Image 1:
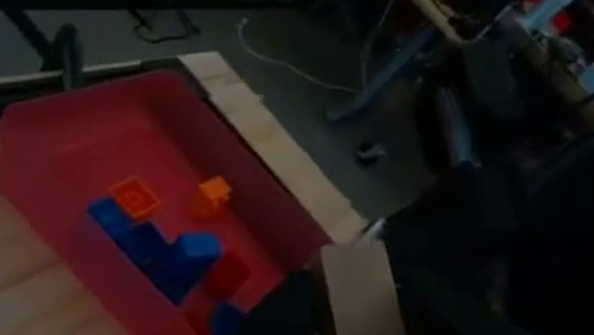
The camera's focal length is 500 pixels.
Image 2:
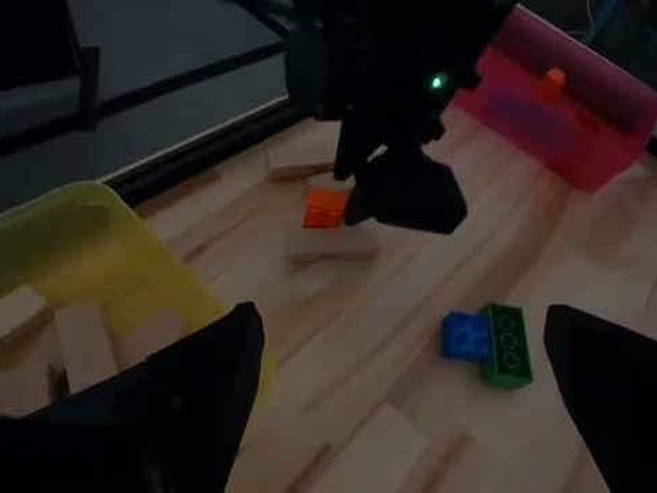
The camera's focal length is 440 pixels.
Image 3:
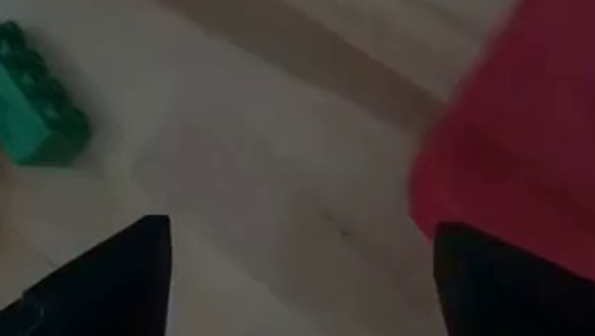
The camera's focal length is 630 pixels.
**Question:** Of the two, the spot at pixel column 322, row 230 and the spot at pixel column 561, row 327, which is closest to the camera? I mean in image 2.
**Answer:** The spot at pixel column 561, row 327.

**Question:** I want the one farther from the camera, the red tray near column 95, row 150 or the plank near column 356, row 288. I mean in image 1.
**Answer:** The red tray.

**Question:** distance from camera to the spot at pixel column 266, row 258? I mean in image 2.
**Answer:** 0.37 meters.

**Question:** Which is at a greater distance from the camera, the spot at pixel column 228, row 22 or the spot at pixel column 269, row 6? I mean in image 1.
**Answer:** The spot at pixel column 269, row 6.

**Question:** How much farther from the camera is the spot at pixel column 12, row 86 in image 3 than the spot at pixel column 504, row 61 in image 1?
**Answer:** 0.05 meters.

